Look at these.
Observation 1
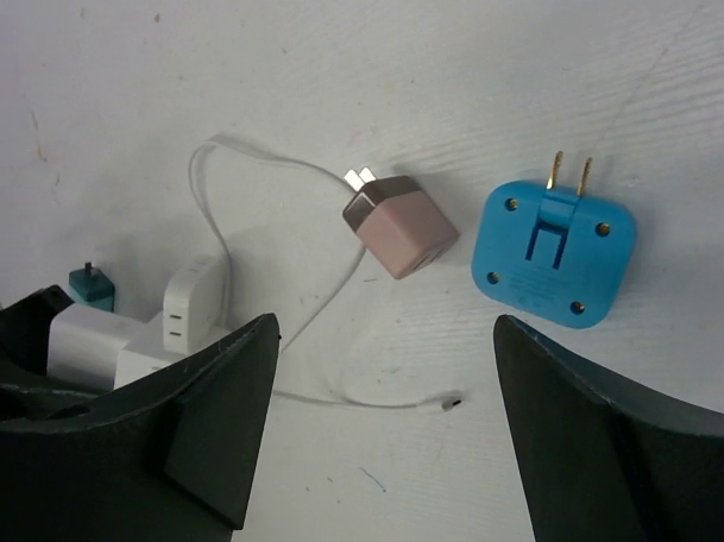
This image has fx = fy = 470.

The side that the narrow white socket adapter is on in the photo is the left.
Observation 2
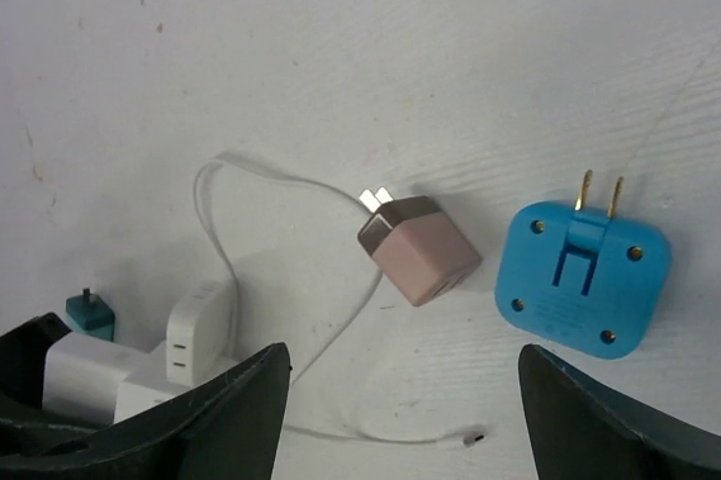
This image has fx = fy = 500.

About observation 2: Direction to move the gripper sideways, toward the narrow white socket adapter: left.
